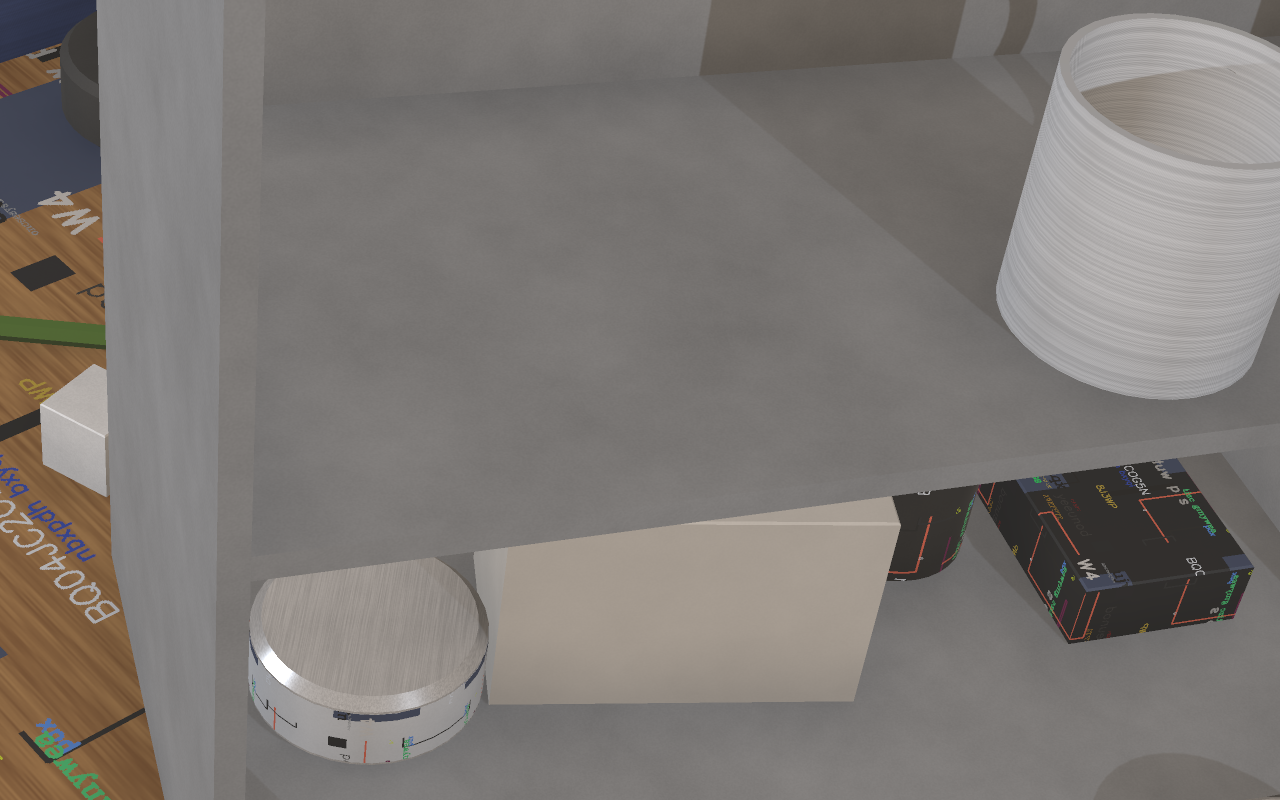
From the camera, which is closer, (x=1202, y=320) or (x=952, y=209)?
(x=1202, y=320)

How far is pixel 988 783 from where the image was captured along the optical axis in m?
0.849

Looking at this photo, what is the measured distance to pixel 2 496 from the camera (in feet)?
2.993

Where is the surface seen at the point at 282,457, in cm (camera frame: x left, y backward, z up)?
(10.0, -65.1, -1.6)

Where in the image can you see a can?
(368, 659)

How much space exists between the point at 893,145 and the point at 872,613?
0.553 feet

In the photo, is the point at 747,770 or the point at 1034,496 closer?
the point at 747,770

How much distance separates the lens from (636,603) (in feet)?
2.698

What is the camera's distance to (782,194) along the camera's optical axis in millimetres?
782

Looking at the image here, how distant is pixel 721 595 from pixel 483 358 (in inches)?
6.74

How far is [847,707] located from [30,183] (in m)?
0.464

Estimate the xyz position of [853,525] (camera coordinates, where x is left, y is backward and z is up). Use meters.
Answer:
(-0.074, -0.811, -0.044)

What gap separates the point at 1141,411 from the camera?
2.349 ft

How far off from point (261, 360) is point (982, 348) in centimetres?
22.4

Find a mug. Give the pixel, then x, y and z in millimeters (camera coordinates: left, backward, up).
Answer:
(1146, 220), at (-149, -682, 53)

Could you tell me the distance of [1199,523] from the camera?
0.929 meters

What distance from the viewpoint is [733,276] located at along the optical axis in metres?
0.743

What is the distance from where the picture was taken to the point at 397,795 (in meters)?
0.810

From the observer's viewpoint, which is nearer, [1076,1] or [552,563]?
[552,563]
